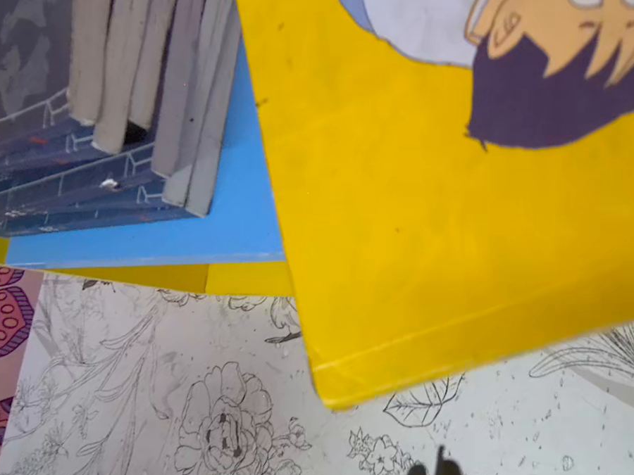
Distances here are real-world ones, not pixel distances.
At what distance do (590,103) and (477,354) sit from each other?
0.044 m

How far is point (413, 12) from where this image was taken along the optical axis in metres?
0.094

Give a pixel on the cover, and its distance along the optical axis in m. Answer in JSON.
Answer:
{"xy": [572, 188], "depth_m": 0.071}

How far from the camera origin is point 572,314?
70mm

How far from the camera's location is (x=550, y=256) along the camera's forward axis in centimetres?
7.2

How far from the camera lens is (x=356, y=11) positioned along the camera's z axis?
0.339 feet

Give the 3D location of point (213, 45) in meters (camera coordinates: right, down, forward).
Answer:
(-0.040, -0.074, 0.208)

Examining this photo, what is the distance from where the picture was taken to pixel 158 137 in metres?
0.188

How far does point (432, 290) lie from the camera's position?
0.086 metres

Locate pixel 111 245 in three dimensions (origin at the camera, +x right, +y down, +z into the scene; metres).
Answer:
(-0.092, 0.003, 0.254)

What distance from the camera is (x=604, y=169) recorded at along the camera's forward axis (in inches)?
2.67

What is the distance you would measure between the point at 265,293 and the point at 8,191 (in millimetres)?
167

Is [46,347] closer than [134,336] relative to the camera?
No

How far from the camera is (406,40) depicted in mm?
95

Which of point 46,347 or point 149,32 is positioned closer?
point 149,32

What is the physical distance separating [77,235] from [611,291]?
267mm

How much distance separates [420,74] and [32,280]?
0.733 meters

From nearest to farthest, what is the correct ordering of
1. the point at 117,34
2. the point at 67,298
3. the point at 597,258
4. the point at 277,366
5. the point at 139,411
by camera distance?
the point at 597,258 < the point at 117,34 < the point at 277,366 < the point at 139,411 < the point at 67,298
